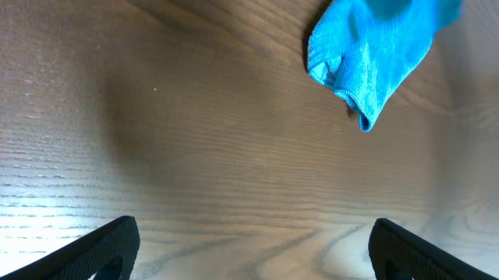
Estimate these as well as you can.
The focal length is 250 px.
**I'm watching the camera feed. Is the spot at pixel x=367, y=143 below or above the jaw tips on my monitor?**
above

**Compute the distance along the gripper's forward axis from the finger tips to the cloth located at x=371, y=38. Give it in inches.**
10.4

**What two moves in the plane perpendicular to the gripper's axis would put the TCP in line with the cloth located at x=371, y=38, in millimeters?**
149 to the right and 49 up

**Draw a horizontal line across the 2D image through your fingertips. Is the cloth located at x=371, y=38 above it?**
yes

